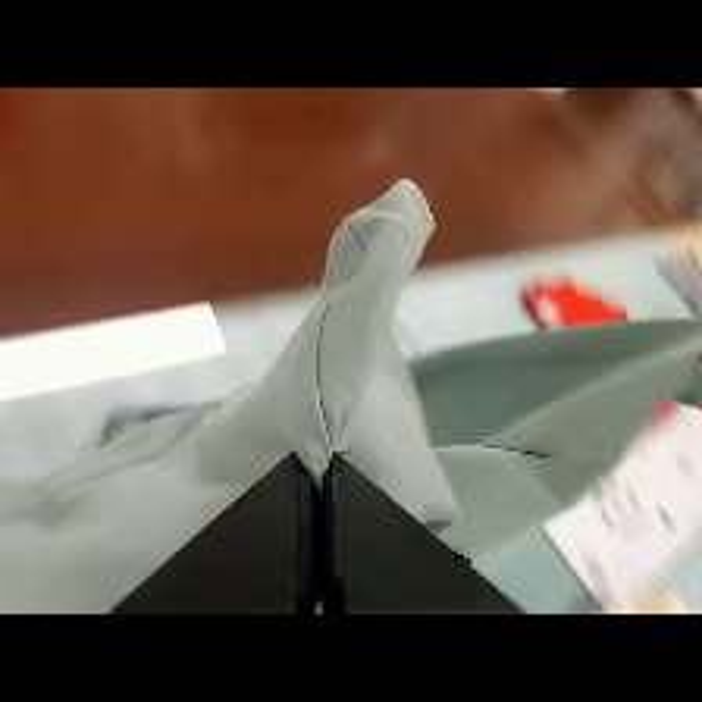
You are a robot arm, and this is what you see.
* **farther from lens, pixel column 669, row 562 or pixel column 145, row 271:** pixel column 669, row 562
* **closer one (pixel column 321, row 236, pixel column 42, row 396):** pixel column 42, row 396
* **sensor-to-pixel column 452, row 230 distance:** 136 centimetres
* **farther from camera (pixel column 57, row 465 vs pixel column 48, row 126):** pixel column 48, row 126
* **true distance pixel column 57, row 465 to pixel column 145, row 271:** 29 centimetres
